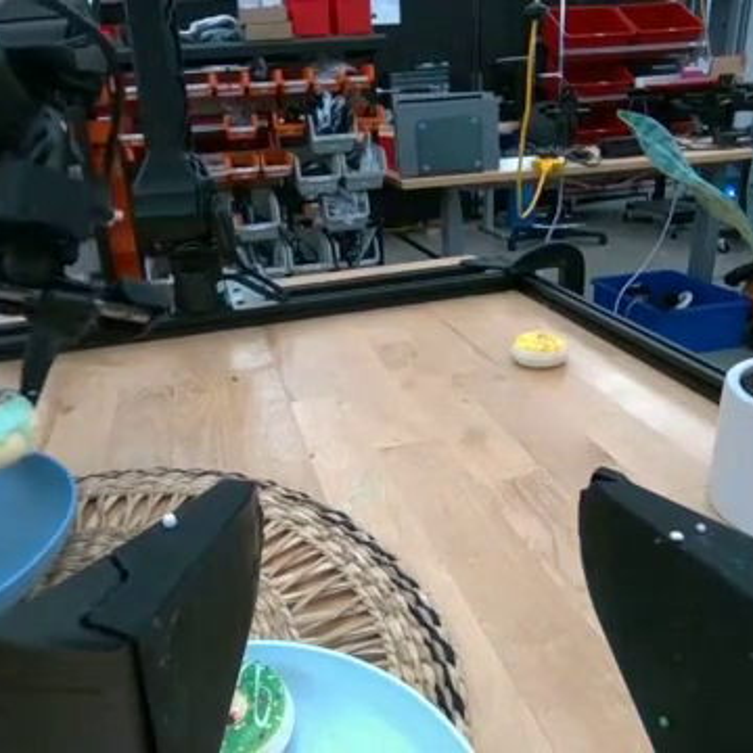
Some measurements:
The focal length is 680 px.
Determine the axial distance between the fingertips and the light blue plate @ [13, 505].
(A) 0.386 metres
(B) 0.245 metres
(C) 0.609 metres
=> (B)
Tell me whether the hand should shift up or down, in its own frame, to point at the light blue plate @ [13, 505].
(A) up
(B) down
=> (B)
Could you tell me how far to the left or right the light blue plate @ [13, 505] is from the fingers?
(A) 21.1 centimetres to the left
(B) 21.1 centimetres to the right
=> (A)
